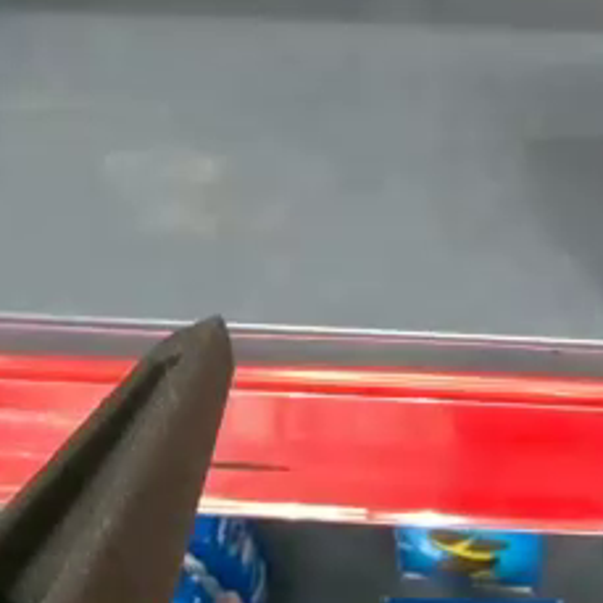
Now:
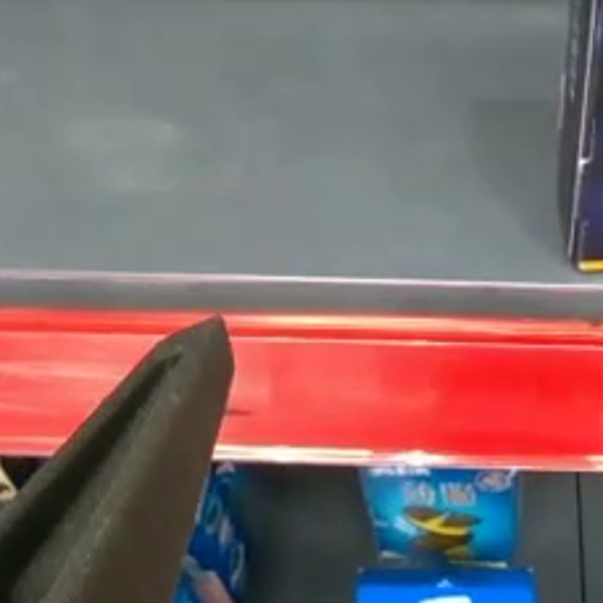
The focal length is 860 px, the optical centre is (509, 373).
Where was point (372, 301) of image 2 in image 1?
[425, 357]
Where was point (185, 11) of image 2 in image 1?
[227, 35]
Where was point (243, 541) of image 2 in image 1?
[264, 560]
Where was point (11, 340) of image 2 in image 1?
[45, 391]
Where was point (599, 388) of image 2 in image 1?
out of view
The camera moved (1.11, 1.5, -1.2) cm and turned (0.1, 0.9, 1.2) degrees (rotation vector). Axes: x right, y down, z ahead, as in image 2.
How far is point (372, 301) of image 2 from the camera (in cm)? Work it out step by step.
In image 1: (425, 357)
Lens distortion: small
Without the rotation = (425, 357) rotated by (-0.1, -0.9, -1.2) degrees = (411, 360)
Parallax in y = 360 - 301 = 59 px
Pixels from centre = 360 - 373 = -13 px
Depth = (focal length · move down - pixels from centre · move ahead) / parallax = (860 · 1.5 - (-13) · (-1.2)) / 59 = (1290 - 15.6) / 59 = 1274.4 / 59 = 21.6 cm
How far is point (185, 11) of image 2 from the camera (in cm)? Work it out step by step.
In image 1: (227, 35)
Lens distortion: small
Without the rotation = (227, 35) rotated by (-0.1, -0.9, -1.2) degrees = (205, 41)
Parallax in y = 41 - 11 = 30 px
Pixels from centre = 41 - 373 = -332 px
Depth = (focal length · move down - pixels from centre · move ahead) / parallax = (860 · 1.5 - (-332) · (-1.2)) / 30 = (1290 - 398.4) / 30 = 891.6 / 30 = 29.7 cm
